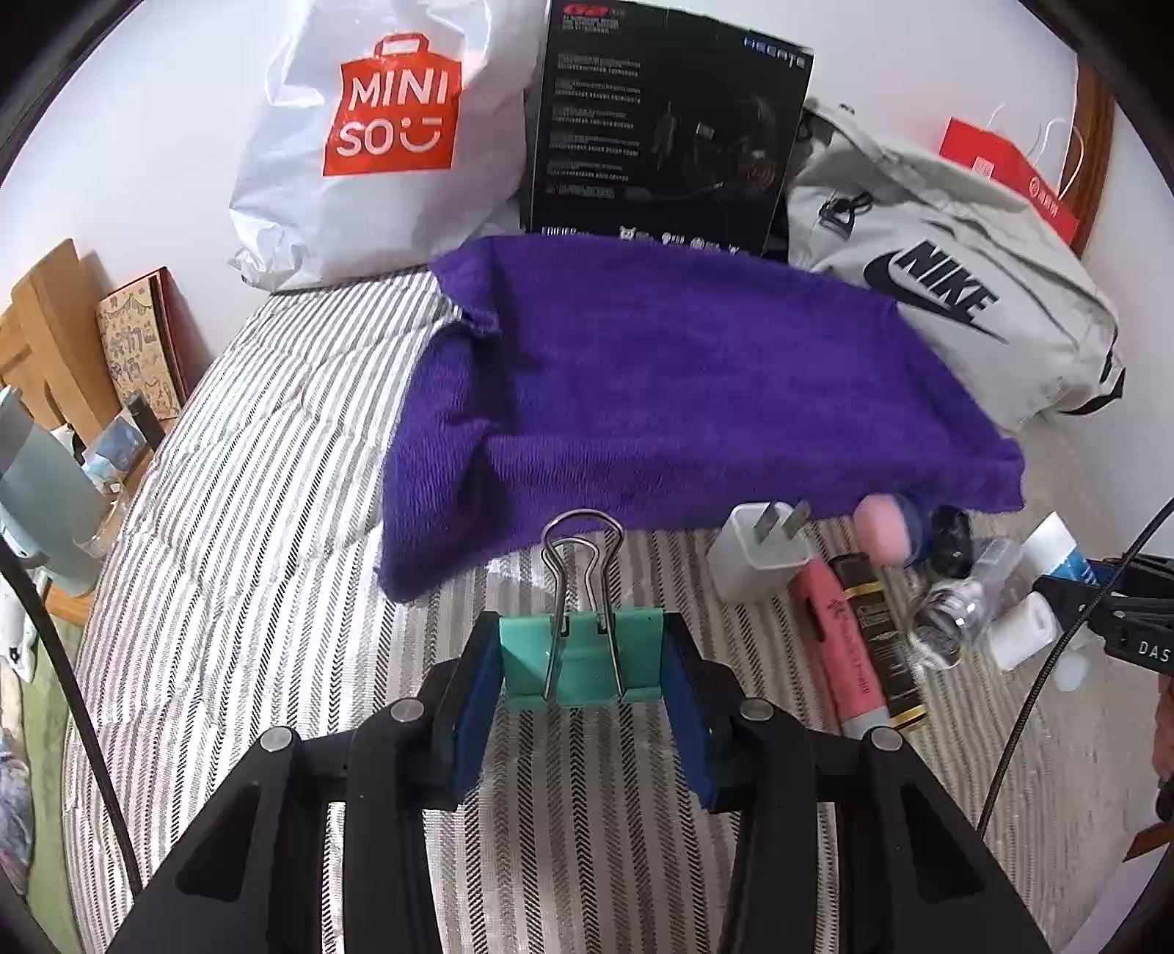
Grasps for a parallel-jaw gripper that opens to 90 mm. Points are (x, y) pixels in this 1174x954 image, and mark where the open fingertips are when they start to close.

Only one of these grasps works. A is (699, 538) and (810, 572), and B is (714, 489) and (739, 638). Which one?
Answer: A

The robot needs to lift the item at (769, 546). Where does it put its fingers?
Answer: [[687, 558], [818, 557]]

